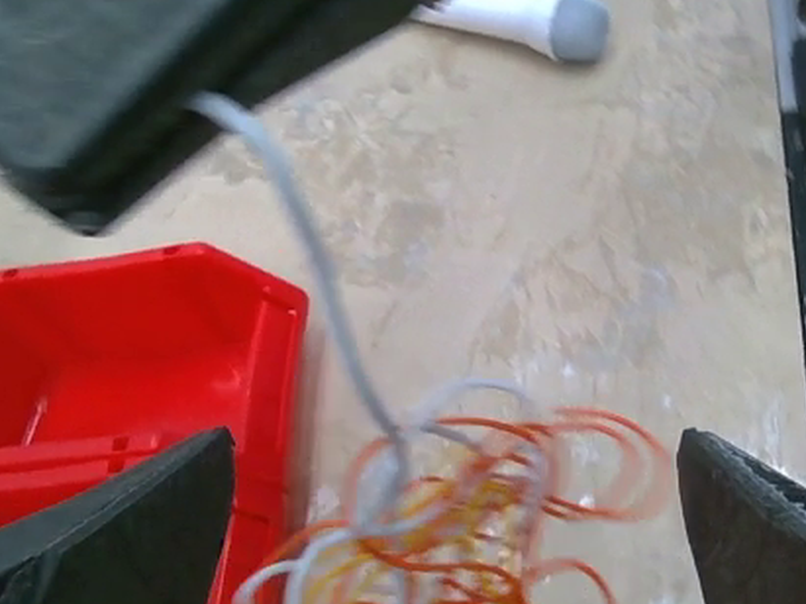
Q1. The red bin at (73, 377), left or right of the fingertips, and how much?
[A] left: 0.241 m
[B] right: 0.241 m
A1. [A] left: 0.241 m

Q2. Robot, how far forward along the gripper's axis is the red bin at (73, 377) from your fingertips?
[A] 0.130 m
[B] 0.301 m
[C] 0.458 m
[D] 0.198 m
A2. [D] 0.198 m

